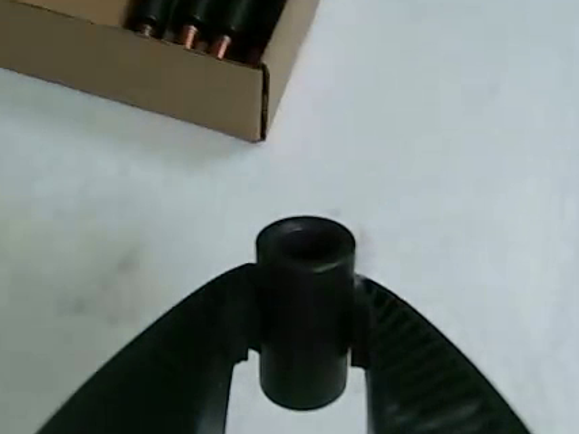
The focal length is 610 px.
nearer the camera? the box or the black sleeve -> The black sleeve.
From this photo, how wide is the black sleeve, in meters? -> 0.02 meters.
What is the longest dimension of the black sleeve, in meters? -> 0.04 meters.
Any idea how far the black sleeve located at (307,281) is from the box located at (84,76), in meters? -> 0.22 meters.
